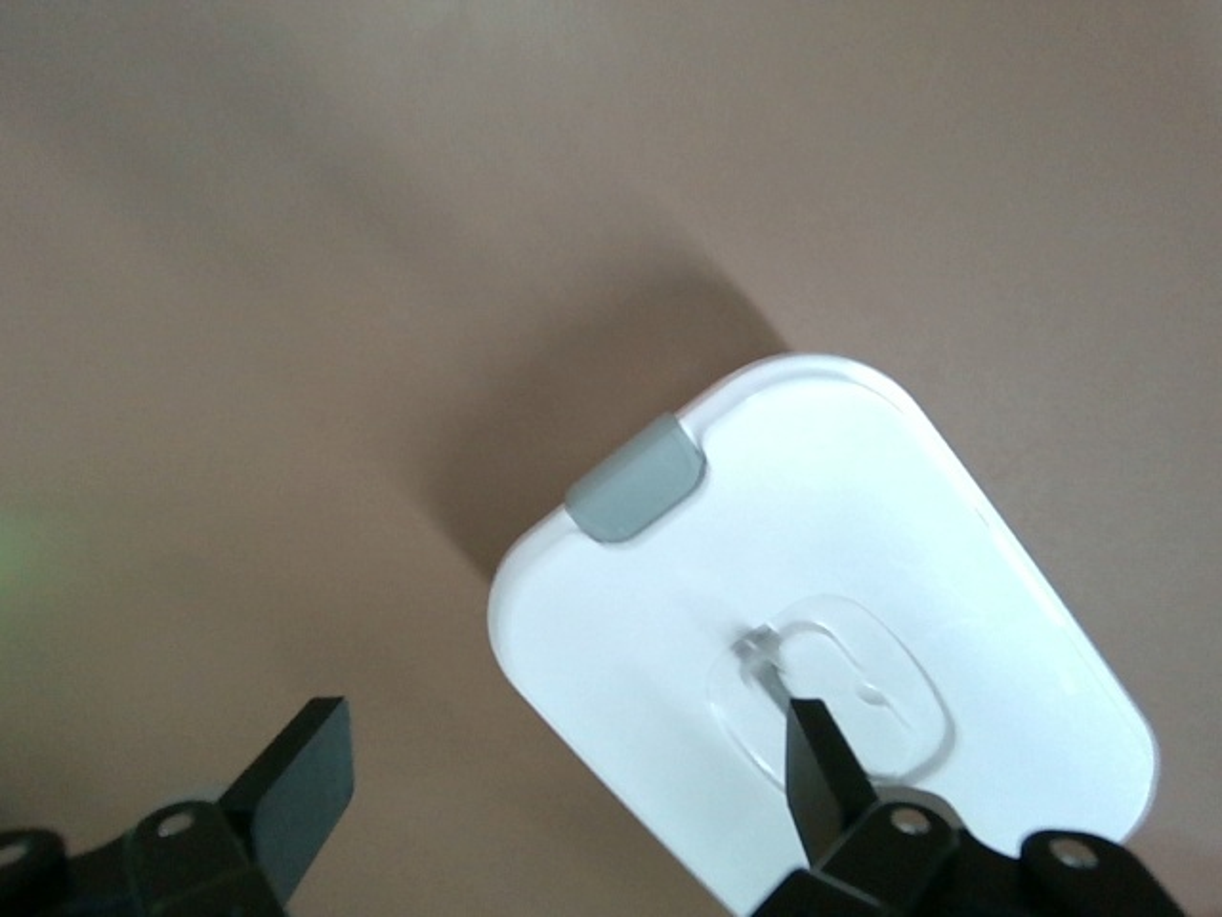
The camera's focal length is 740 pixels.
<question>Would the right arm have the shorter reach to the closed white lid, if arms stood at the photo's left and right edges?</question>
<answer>yes</answer>
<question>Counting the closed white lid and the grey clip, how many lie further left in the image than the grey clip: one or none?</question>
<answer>none</answer>
